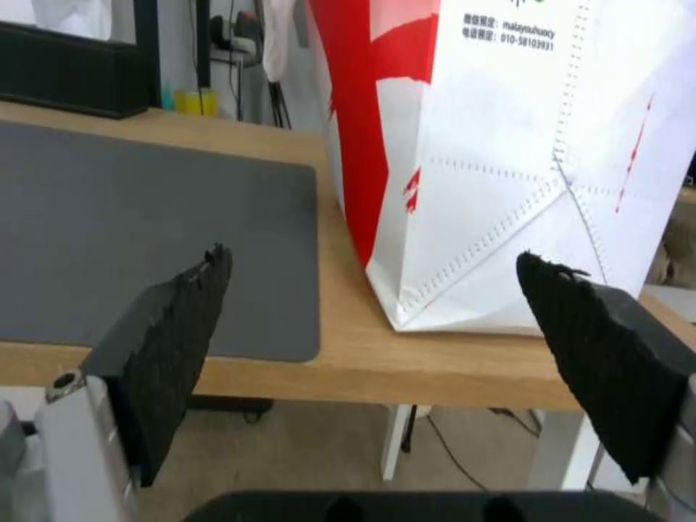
[request] Depth reading at the surface at (483,95) in centimetres? Answer in JSON.
[reply] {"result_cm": 22.4}
[request] What's the distance between the surface at (91,380) and the surface at (268,266) in centimetres? Answer in JSON.
[reply] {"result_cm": 23.9}
[request] Tell me the distance between the camera and the surface at (91,380). [centimetres] Answer in JSON.
[reply] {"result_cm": 7.2}
[request] How far back is the surface at (151,156) relative to the surface at (268,266), as seen by the camera in centimetres? Answer in JSON.
[reply] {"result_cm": 16.4}
[request] does the camera sit more than 40 cm from the surface at (678,119)
Answer in JSON.
[reply] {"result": false}
[request] Which is the far one, the surface at (241,192) or the surface at (149,418)? Answer in JSON.
[reply] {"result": "surface at (241,192)"}
